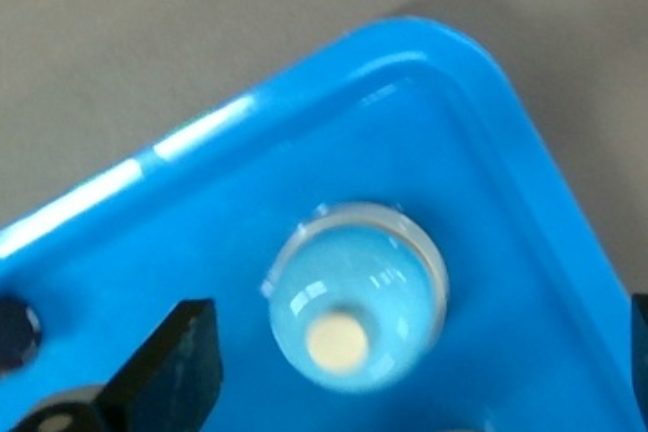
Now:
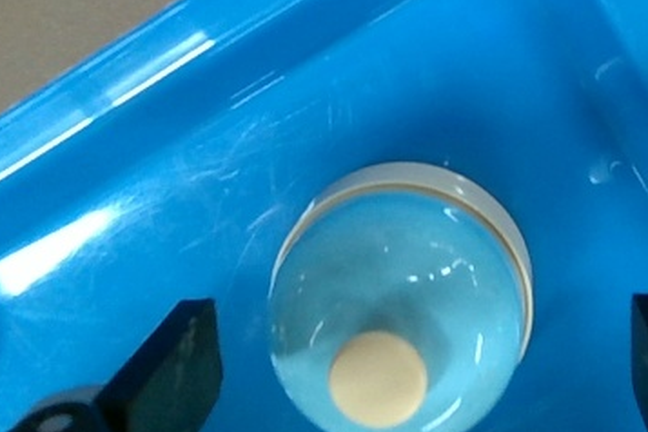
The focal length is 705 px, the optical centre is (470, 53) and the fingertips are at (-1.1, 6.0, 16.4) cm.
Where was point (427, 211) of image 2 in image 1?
[377, 239]
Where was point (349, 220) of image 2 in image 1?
[326, 243]
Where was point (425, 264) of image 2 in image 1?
[372, 273]
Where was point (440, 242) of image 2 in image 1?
[382, 259]
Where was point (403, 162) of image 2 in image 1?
[365, 202]
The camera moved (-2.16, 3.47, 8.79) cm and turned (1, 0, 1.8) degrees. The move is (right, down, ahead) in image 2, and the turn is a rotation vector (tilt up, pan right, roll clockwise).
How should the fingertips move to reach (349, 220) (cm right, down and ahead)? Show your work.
Match in image 1: (326, 243)
Lens distortion: small
Corrected for the turn = (326, 243) rotated by (-1, 0, -1.8) degrees = (332, 261)
Parallax in y = 261 - 220 = 41 px
Pixels from centre = 261 - 53 = 208 px
Depth = (focal length * move down - pixels from centre * move ahead) / parallax = (705 * 3.47 - 208 * 8.79) / 41 = (2446.35 - 1828.32) / 41 = 618.03 / 41 = 15.1 cm
Right of the camera = (x - centre x) * depth / focal length = (349 - 470) * 15.1 / 705 = -2.6 cm
Down from the camera = (y - centre y) * depth / focal length = (220 - 53) * 15.1 / 705 = 3.6 cm
From the fingertips = (right, down, depth) - fingertips = (-2.6, 3.6, 15.1) - (-1.1, 6.0, 16.4) = (-1.5, -2.4, -1.3) cm
Would the fingertips close on that exact spot? no
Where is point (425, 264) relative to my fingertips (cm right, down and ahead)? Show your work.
Match in image 1: (372, 273)
Lens distortion: small
Corrected for the turn = (372, 273) rotated by (-1, 0, -1.8) degrees = (379, 290)
Parallax in x = 379 - 425 = -46 px
Pixels from centre = 379 - 470 = -91 px
Depth = (focal length * move right - pixels from centre * move ahead) / parallax = (705 * (-2.16) - (-91) * 8.79) / (-46) = (-1522.8 - (-799.89)) / (-46) = -722.91 / (-46) = 15.7 cm
Right of the camera = (x - centre x) * depth / focal length = (425 - 470) * 15.7 / 705 = -1.0 cm
Down from the camera = (y - centre y) * depth / focal length = (264 - 53) * 15.7 / 705 = 4.7 cm
From the fingertips = (right, down, depth) - fingertips = (-1.0, 4.7, 15.7) - (-1.1, 6.0, 16.4) = (0.1, -1.3, -0.7) cm
Would the fingertips close on that exact spot? maybe
